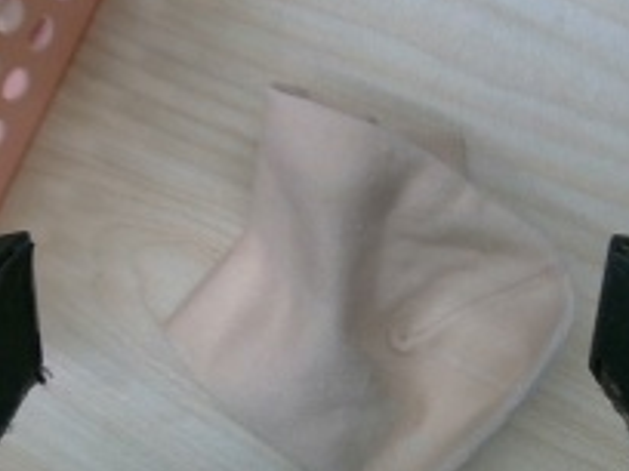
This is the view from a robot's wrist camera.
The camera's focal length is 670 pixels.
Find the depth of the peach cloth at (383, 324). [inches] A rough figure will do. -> 7 in
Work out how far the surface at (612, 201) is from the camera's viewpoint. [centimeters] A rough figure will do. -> 18 cm
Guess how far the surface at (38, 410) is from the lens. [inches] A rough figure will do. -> 8 in
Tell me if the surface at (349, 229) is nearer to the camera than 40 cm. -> yes
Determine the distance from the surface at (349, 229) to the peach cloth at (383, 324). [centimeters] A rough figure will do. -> 3 cm
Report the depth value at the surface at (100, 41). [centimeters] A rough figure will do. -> 19 cm
